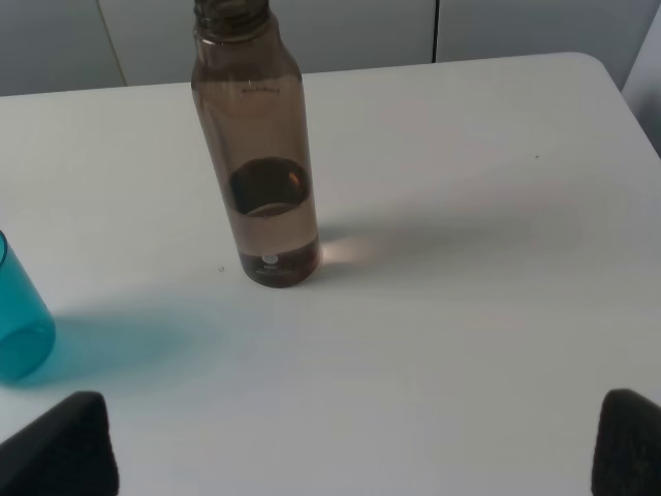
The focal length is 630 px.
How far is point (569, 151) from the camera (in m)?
0.49
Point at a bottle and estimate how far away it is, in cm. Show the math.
Location: (259, 155)
Endpoints: (209, 147), (307, 135)
Size in the image = sqrt((307 - 209)^2 + (147 - 135)^2) = 99 px
Actual size ≈ 5.2 cm
Depth = focal length * actual size / size in the image = 630 * 5.2 / 99 = 33.1 cm
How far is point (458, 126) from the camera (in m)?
0.52
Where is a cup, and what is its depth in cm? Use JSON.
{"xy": [19, 315], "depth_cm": 34.9}
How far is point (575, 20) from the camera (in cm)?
66.5
